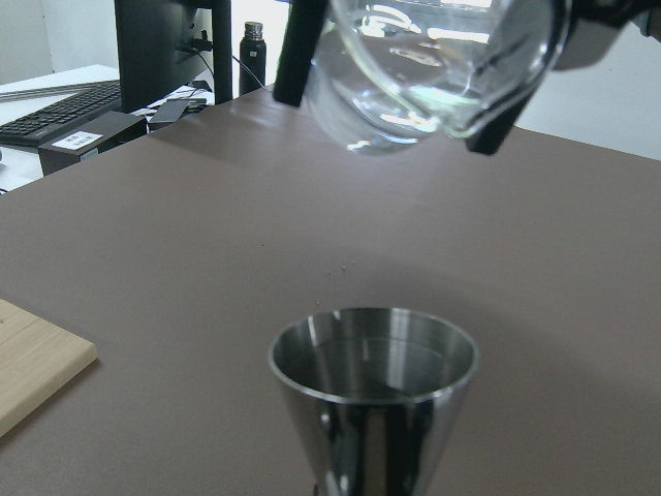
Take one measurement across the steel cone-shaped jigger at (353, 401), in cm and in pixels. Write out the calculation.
Real size ≈ 4.4 cm
Endpoints: (285, 401), (461, 401)
Apparent size = 461 − 285 = 176 px
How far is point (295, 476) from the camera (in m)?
0.348
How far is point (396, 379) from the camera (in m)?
0.142
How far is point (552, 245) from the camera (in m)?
0.683
